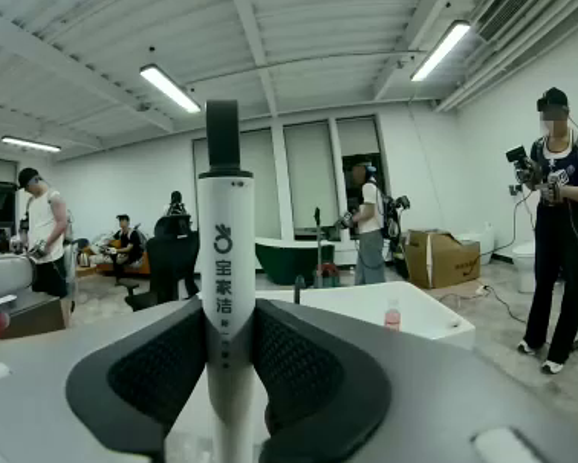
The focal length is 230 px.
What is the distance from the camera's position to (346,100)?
3358mm

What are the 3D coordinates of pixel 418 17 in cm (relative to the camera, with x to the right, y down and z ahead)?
(139.2, -191.2, 158.4)

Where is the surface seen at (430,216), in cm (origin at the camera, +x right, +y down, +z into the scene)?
(231.5, -17.2, 368.3)

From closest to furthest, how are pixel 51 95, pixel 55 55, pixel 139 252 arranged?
pixel 55 55
pixel 51 95
pixel 139 252

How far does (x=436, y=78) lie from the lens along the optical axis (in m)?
2.920

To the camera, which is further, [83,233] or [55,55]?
[83,233]

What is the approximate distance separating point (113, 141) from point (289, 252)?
3.957m

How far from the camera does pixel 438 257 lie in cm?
261.4

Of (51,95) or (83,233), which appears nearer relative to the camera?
(51,95)

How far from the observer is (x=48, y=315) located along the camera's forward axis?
2.480ft

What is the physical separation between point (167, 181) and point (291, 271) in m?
2.719

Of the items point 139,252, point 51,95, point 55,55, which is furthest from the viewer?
point 139,252

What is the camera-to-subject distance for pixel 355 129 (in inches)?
145.43

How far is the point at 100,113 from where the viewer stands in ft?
8.047

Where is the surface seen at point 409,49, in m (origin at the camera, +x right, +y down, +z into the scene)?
(1.425, -1.846, 1.985)

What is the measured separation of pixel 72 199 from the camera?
3.823 meters

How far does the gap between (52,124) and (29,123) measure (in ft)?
1.348

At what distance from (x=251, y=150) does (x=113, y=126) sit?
8.487ft

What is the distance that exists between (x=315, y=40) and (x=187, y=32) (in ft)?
4.416

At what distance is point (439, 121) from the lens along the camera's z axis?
138.25 inches

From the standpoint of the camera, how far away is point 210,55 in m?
1.902

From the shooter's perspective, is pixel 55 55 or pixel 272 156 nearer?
pixel 55 55

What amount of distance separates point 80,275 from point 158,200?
1.969 m
